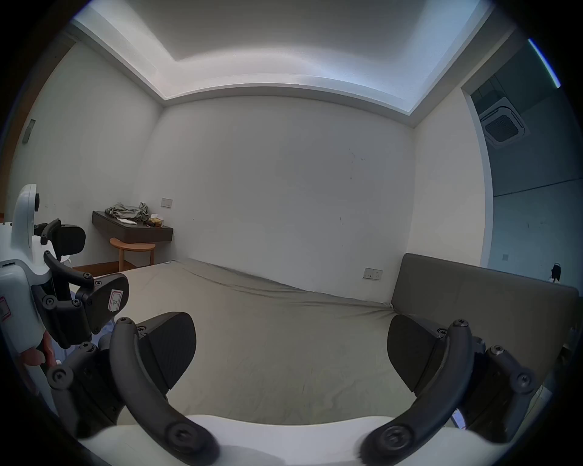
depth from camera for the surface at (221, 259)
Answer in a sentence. I'd estimate 1.50 m.
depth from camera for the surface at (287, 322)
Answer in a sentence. I'd estimate 0.85 m.
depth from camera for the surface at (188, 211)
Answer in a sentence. I'd estimate 1.53 m.
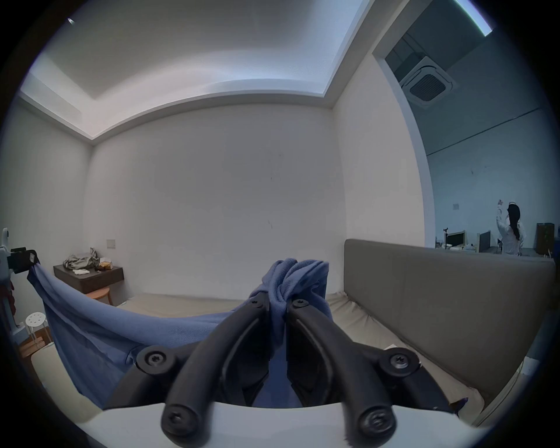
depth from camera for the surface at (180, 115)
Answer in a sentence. I'd estimate 1.28 m.
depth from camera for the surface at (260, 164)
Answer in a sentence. I'd estimate 1.37 m.
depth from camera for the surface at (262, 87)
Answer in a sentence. I'd estimate 1.26 m.
